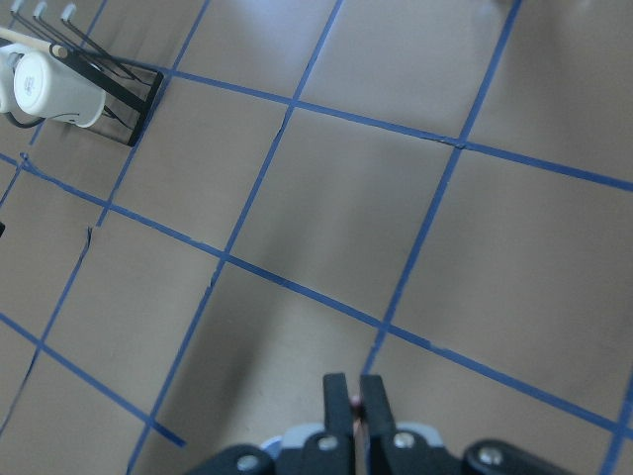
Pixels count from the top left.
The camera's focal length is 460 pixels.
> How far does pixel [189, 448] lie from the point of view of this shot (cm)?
58.2 centimeters
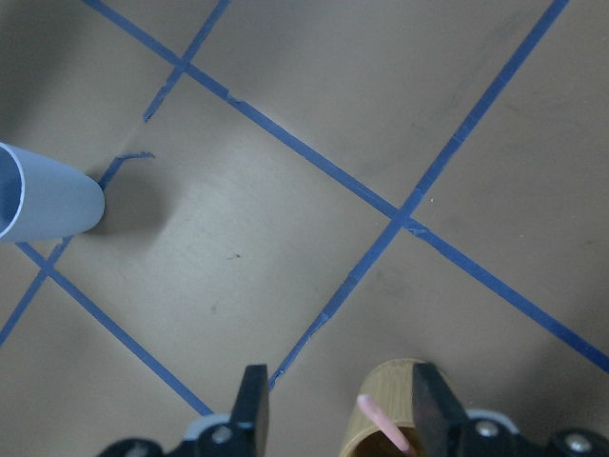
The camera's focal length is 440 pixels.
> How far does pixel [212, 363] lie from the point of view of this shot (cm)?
39.5 centimeters
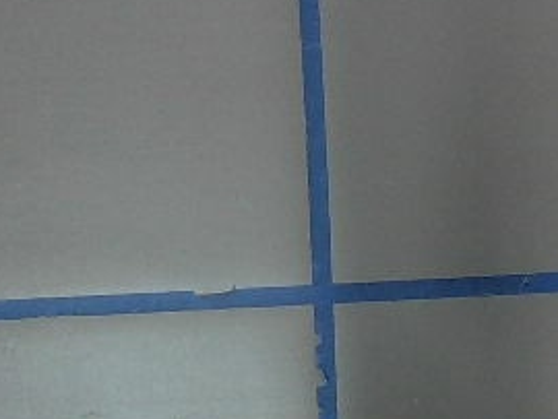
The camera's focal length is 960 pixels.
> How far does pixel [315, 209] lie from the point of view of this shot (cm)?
47.8 centimeters
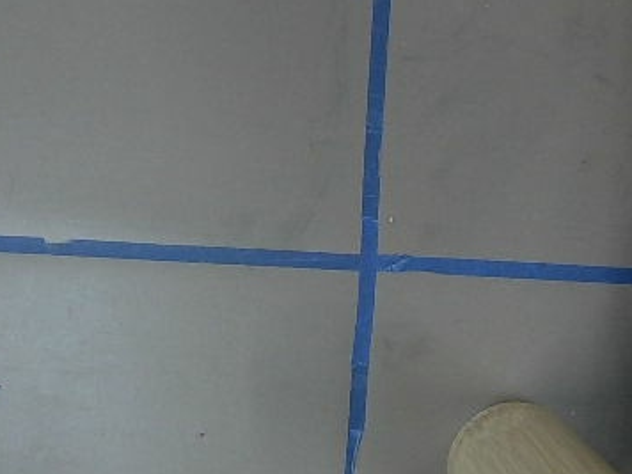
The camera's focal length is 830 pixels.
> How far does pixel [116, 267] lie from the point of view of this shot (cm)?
48.9 centimeters
